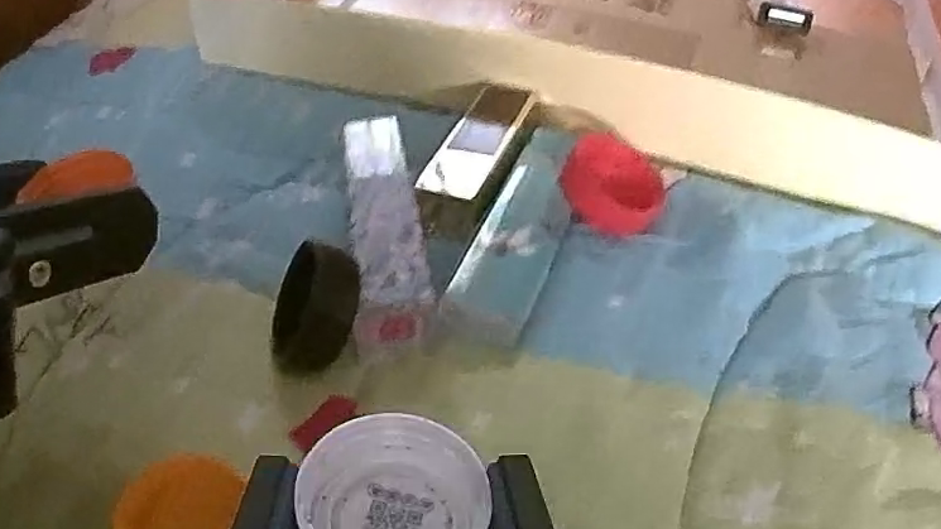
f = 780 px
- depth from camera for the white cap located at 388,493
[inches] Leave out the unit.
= 4.6
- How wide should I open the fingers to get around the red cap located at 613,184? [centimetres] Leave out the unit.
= 3.0
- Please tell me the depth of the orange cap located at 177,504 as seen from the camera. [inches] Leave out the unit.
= 6.1
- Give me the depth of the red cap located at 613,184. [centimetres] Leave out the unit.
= 21.4
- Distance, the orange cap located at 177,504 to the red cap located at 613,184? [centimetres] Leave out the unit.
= 14.3
